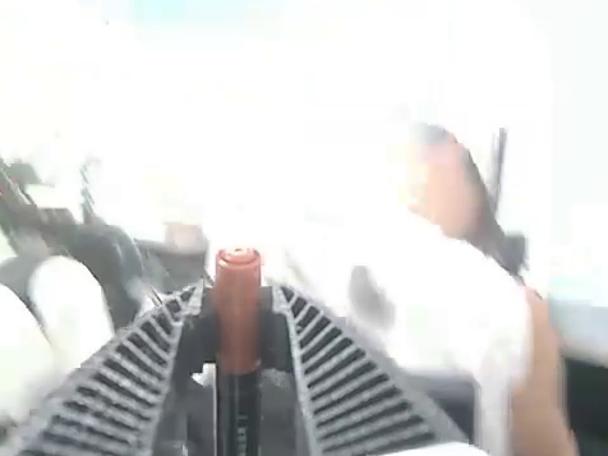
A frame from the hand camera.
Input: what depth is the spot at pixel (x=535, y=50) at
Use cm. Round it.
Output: Its depth is about 165 cm.
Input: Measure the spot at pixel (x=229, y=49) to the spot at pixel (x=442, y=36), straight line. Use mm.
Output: 778 mm or so.
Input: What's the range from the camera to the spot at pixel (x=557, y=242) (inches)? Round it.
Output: Looks like 64 in.
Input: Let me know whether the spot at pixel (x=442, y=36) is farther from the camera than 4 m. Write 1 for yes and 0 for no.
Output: 0
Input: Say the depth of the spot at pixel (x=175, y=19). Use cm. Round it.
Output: Approximately 222 cm.
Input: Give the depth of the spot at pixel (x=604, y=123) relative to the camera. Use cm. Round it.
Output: It's roughly 157 cm from the lens.
